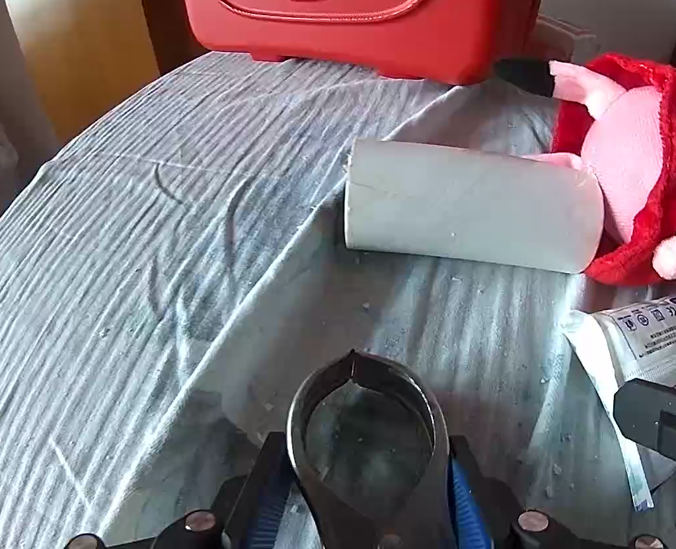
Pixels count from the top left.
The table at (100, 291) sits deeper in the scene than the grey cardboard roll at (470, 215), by 1.2 inches.
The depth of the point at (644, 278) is 4.9 inches.
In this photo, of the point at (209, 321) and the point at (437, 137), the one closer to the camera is the point at (209, 321).
